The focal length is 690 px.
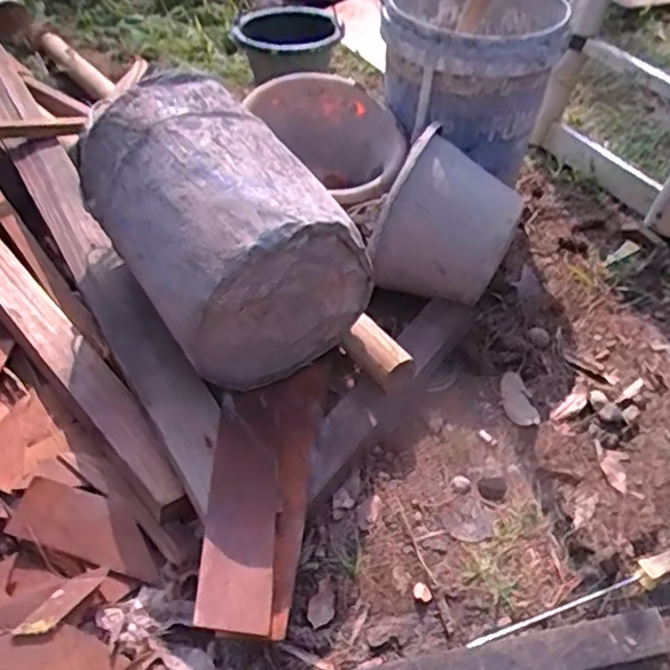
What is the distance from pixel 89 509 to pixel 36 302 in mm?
362

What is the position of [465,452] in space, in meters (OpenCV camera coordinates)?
(0.183, 0.166, 0.954)

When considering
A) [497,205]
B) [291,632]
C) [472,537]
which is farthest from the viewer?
[497,205]

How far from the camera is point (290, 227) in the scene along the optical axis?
78.9cm

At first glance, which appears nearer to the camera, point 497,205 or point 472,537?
point 472,537

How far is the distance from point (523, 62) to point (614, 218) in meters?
0.406

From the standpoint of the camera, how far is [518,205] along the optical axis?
3.447 ft

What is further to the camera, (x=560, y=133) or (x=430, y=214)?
(x=560, y=133)

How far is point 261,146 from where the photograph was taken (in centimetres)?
91.3

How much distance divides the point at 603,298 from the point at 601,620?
1.989ft

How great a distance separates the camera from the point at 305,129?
4.213ft

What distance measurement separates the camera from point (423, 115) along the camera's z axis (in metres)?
1.146

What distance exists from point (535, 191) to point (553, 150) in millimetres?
157

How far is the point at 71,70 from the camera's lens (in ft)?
5.478

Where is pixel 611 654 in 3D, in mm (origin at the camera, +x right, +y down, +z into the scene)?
(306, 354, 736)

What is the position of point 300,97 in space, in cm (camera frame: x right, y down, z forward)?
(-6.1, -41.9, 126.4)

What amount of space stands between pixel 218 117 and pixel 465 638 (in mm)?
697

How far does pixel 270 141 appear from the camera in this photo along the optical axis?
3.054 feet

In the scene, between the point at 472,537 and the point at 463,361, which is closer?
the point at 472,537

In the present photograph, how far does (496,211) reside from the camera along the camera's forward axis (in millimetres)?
1035

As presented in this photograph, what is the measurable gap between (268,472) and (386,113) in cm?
70.4

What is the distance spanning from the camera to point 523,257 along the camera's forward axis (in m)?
1.266

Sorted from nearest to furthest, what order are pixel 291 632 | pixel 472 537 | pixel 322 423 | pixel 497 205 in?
pixel 291 632 → pixel 472 537 → pixel 322 423 → pixel 497 205
